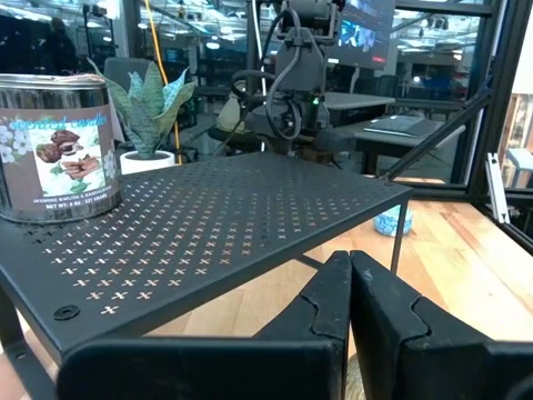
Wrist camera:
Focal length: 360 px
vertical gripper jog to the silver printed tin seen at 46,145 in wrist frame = 0.014 m up
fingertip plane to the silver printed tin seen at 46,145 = 0.124 m
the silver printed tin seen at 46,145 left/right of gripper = left
